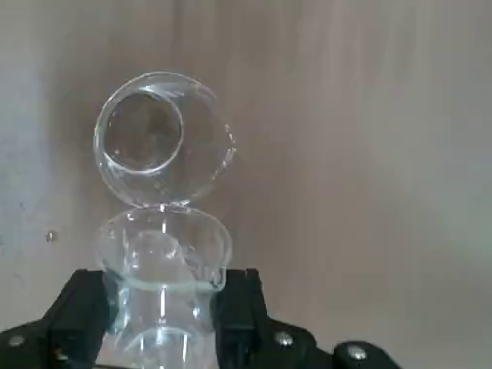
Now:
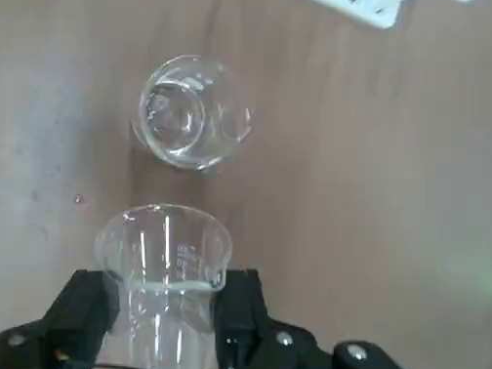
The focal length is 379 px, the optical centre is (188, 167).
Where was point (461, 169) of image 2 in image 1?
[479, 136]
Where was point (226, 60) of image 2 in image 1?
[202, 50]
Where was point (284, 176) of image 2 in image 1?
[282, 174]
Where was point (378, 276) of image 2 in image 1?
[393, 264]
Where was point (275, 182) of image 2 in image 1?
[273, 182]
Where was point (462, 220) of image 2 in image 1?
[481, 191]
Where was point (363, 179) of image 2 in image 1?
[371, 164]
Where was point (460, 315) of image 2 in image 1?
[481, 290]
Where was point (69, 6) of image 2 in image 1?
[0, 11]
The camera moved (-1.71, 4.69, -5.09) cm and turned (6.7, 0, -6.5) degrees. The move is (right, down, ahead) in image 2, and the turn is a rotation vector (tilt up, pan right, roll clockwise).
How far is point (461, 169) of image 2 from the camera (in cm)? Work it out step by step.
In image 1: (479, 136)
Lens distortion: small
Corrected for the turn = (479, 136) rotated by (-6.7, 0, 6.5) degrees = (479, 214)
Shift in y = 214 - 169 = 45 px
Pixels from centre = 214 - 167 = 47 px
Depth = (focal length · move down - pixels from centre · move ahead) / shift = (379 · 4.69 - 47 · (-5.09)) / 45 = (1777.51 - (-239.23)) / 45 = 2016.74 / 45 = 44.8 cm
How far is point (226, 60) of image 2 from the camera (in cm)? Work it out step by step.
In image 1: (202, 50)
Lens distortion: small
Corrected for the turn = (202, 50) rotated by (-6.7, 0, 6.5) degrees = (212, 99)
Shift in y = 99 - 60 = 39 px
Pixels from centre = 99 - 167 = -68 px
Depth = (focal length · move down - pixels from centre · move ahead) / shift = (379 · 4.69 - (-68) · (-5.09)) / 39 = (1777.51 - 346.12) / 39 = 1431.39 / 39 = 36.7 cm
